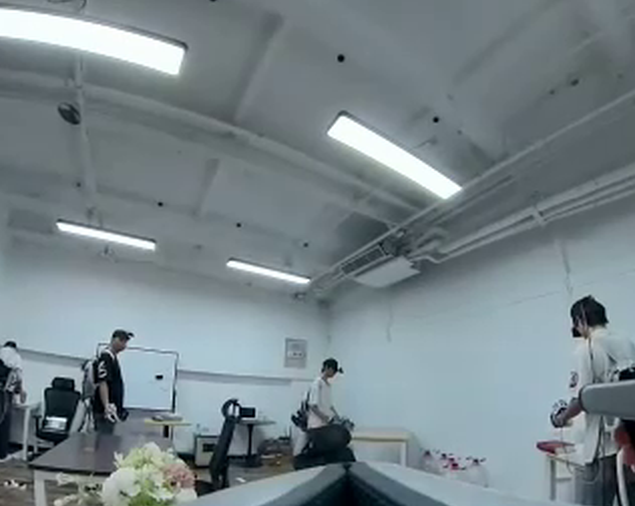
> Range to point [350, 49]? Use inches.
91.9 inches.
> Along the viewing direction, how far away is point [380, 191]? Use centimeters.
345.0 centimeters.
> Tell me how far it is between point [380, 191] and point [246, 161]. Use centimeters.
149.1 centimeters.
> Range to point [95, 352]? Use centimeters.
386.3 centimeters.
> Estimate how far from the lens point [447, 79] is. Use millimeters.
2472 millimeters.
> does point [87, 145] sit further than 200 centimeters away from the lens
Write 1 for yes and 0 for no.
1
